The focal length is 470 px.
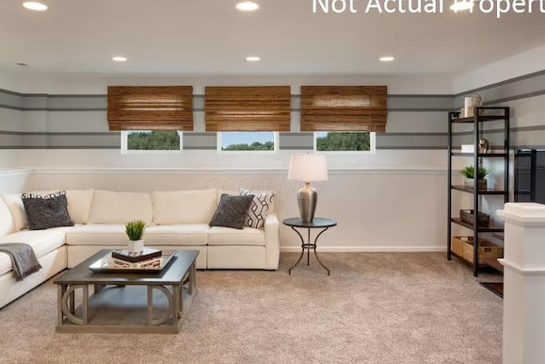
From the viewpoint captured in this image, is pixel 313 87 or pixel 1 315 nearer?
pixel 1 315

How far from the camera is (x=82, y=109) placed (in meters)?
5.98

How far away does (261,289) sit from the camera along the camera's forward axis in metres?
4.30

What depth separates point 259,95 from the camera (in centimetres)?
586

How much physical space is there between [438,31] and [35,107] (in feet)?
16.0

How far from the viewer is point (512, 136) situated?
4678mm

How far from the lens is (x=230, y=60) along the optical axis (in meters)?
4.86

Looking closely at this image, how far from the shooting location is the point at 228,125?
232 inches

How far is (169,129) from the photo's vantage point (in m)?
5.92

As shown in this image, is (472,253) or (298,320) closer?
(298,320)

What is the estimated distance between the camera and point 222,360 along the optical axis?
283 centimetres

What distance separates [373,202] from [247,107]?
1989 millimetres

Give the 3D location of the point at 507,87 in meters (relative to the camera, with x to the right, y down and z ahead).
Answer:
(2.36, -0.95, 4.76)

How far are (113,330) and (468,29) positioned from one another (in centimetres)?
342

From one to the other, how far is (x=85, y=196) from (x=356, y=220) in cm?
332

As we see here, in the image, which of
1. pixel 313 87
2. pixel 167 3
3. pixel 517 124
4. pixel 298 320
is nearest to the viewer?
pixel 167 3

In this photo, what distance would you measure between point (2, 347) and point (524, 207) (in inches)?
123

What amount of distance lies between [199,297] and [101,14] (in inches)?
92.9

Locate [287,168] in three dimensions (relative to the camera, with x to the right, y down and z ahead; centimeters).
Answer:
(19, -17, 594)

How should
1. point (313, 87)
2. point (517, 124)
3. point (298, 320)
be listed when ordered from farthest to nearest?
point (313, 87) → point (517, 124) → point (298, 320)

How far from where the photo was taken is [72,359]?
111 inches

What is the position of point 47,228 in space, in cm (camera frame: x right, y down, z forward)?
(-240, 50, 496)

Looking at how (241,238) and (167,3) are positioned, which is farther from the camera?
(241,238)
